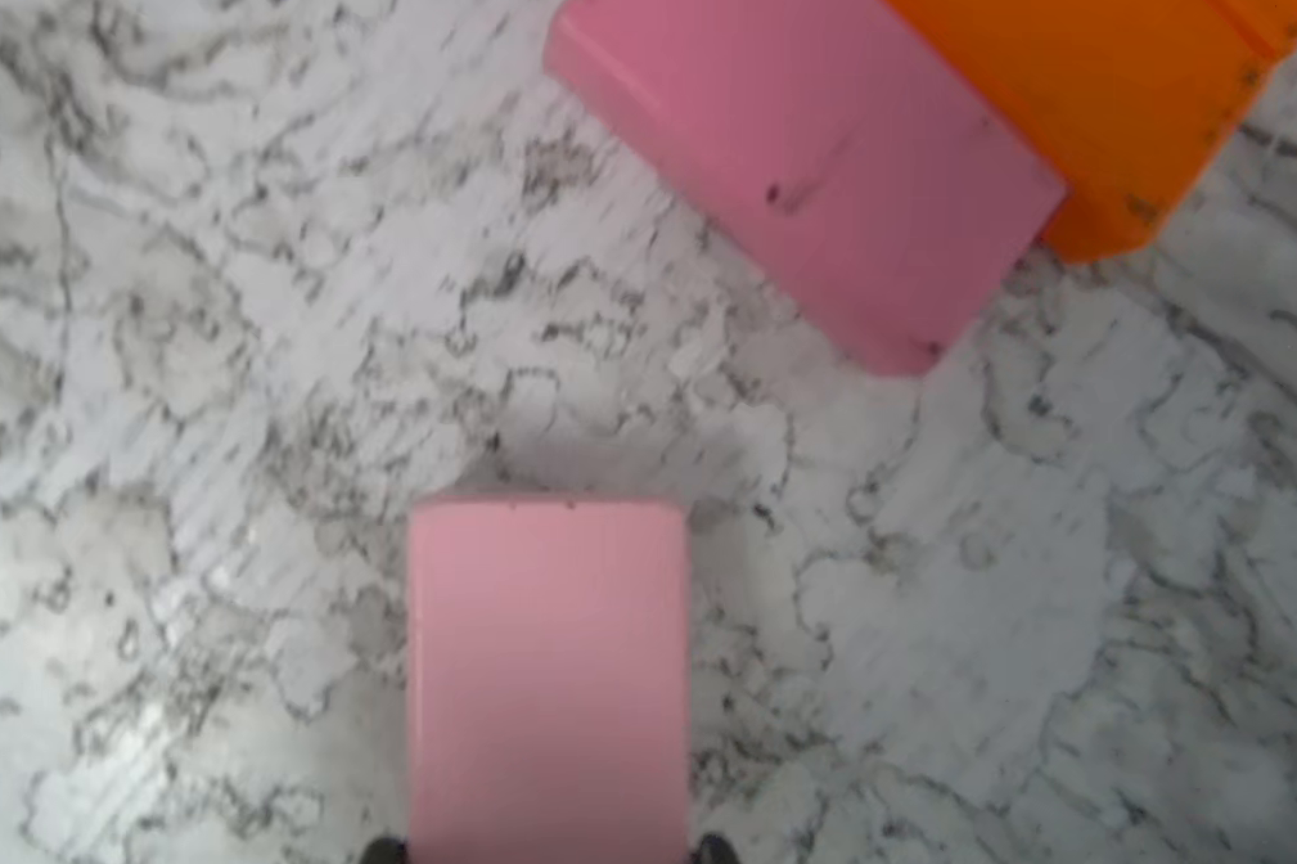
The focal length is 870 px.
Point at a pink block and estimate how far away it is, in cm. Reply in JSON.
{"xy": [548, 585], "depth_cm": 8.9}
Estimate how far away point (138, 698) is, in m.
0.111
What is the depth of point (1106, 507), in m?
0.123
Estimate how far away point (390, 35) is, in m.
0.113
